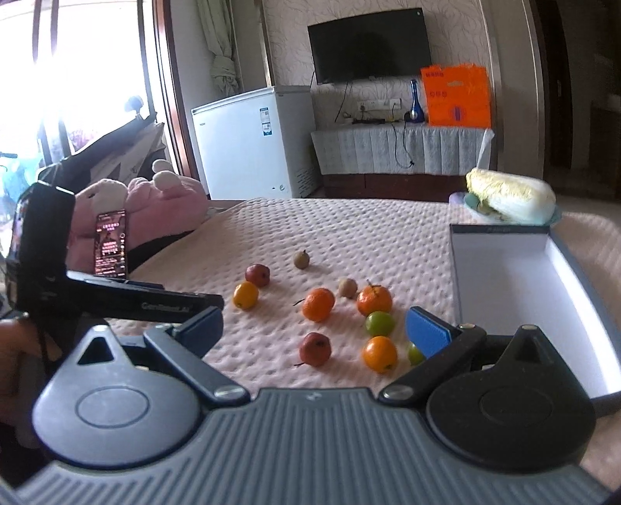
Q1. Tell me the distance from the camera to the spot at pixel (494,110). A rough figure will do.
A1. 1.6 m

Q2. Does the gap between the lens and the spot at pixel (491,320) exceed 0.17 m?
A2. yes

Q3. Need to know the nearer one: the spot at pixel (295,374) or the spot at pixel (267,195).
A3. the spot at pixel (295,374)

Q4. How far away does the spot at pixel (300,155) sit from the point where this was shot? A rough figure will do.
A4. 2.0 m

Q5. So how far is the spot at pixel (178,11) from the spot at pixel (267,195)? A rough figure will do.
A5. 2.0 m

